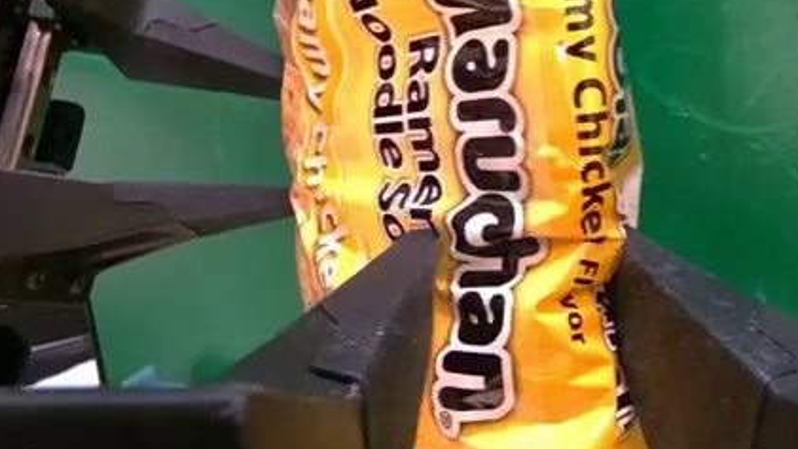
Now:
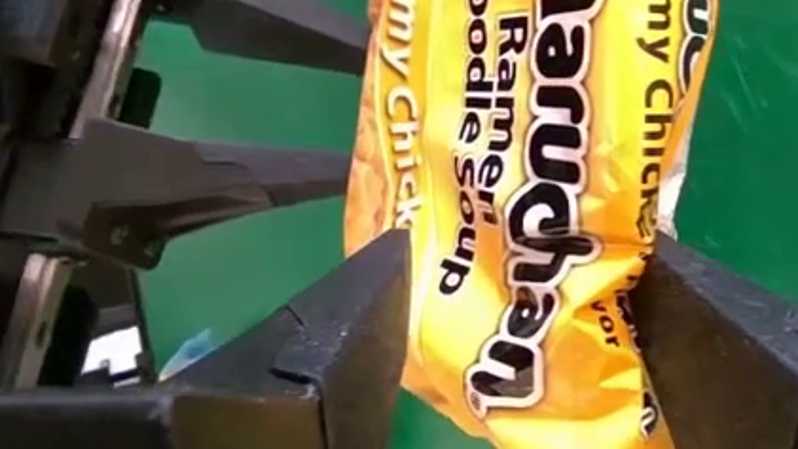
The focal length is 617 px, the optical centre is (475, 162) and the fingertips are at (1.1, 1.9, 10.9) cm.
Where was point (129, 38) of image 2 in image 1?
[41, 77]
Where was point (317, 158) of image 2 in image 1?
[238, 191]
